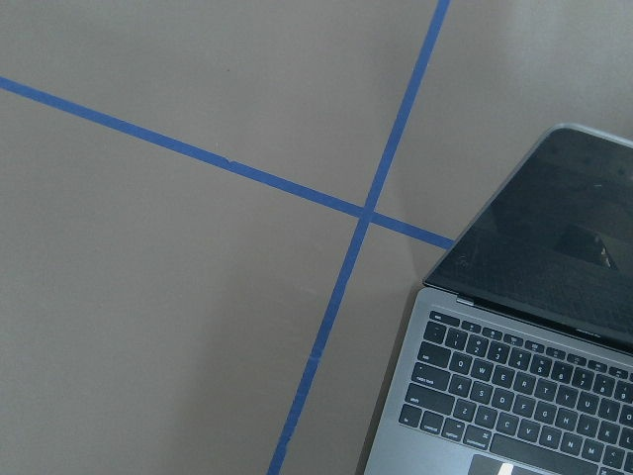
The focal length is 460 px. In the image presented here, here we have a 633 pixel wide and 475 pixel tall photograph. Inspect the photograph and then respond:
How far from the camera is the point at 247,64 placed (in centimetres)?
42.1

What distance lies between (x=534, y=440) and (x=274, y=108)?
14.61 inches

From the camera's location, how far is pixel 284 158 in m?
0.42

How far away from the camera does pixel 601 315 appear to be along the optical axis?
0.38 metres

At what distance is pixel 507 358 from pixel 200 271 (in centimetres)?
28.2

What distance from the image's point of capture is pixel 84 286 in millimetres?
414

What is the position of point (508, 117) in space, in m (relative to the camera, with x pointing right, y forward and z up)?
(0.174, 0.416, 0.111)

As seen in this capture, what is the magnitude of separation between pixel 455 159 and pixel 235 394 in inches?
11.34

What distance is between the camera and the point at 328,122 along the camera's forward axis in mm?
418

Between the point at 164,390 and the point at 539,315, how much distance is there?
33.8 cm

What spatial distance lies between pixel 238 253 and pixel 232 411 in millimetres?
140

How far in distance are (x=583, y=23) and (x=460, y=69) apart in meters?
0.12

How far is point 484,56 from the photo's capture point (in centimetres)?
41.8

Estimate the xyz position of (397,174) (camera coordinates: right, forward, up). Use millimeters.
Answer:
(73, 415, 59)

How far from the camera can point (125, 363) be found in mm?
410

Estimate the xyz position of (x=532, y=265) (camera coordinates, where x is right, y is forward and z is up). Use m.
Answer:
(0.159, 0.337, -0.019)

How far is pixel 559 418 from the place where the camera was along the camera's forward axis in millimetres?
396

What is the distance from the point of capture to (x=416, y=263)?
0.41 meters
